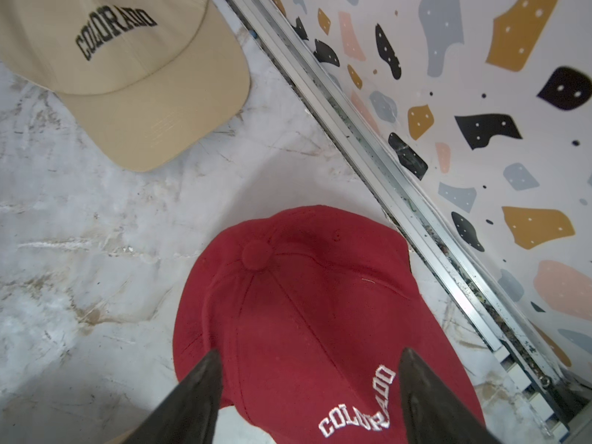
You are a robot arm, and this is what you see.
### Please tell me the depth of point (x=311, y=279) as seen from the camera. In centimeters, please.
14.9

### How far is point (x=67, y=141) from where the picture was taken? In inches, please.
10.4

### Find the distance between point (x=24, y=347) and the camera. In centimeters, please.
23.9

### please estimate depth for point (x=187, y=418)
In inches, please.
2.8

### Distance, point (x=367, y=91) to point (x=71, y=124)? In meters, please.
0.309

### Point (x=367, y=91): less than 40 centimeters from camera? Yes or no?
yes

